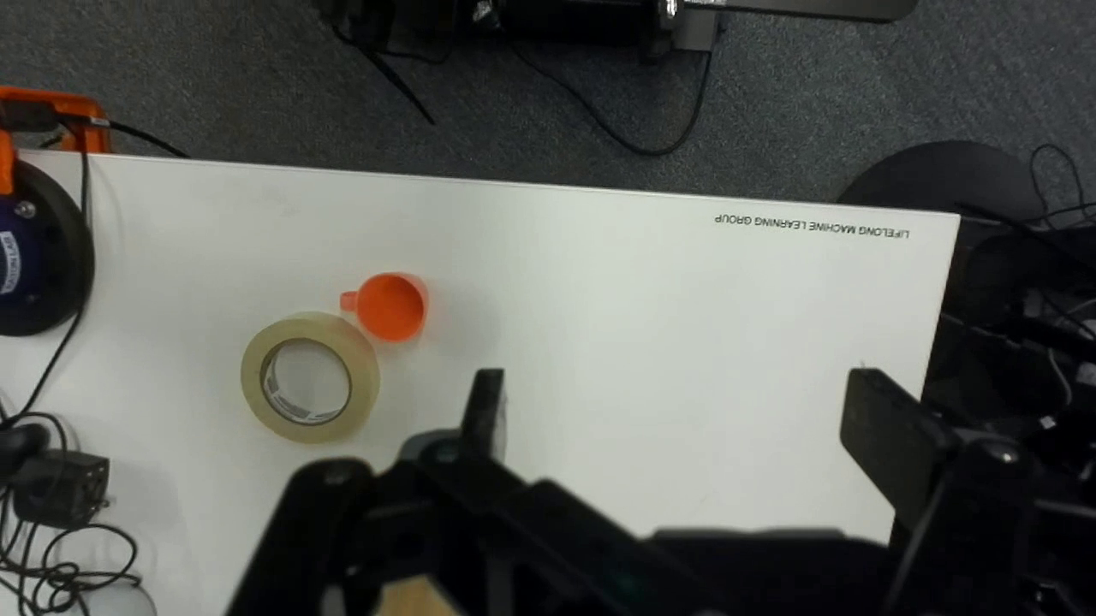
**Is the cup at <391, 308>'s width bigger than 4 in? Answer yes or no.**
No

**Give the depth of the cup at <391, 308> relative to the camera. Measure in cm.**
The cup at <391, 308> sits about 53.6 cm away.

